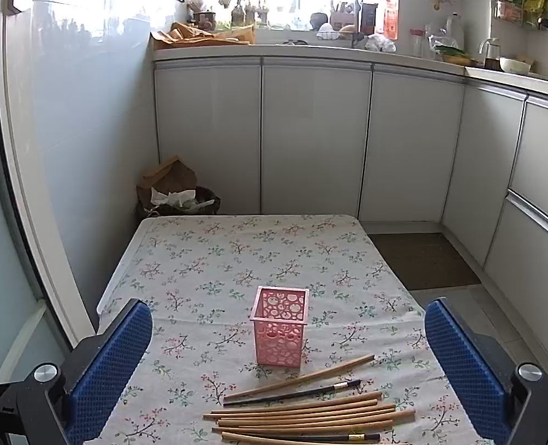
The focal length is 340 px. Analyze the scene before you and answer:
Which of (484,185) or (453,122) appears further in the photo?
(453,122)

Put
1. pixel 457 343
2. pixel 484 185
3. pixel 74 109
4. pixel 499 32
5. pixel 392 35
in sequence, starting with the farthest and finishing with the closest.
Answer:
1. pixel 392 35
2. pixel 499 32
3. pixel 484 185
4. pixel 74 109
5. pixel 457 343

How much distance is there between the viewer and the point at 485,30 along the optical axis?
1.180m

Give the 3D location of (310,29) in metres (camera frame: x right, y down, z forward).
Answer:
(0.171, -0.955, 1.472)

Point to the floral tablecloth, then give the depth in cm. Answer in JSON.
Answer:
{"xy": [247, 257], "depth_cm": 69.9}

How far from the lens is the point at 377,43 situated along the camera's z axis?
139.0cm

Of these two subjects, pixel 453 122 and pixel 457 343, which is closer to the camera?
pixel 457 343

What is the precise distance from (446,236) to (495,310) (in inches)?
16.55

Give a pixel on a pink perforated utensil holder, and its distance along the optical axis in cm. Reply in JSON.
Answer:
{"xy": [280, 326], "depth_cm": 41.5}

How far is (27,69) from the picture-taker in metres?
0.310

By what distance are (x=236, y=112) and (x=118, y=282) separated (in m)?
0.756

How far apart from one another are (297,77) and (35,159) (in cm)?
92.5

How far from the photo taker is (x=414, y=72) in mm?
1066

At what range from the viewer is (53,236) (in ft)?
1.342

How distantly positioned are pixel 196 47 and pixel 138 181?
49.9cm

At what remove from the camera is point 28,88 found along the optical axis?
321 millimetres

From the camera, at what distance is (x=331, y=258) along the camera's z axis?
2.288 ft

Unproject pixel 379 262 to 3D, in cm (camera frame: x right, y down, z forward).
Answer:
(22.2, 8.6, 68.5)

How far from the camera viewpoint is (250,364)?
449 millimetres
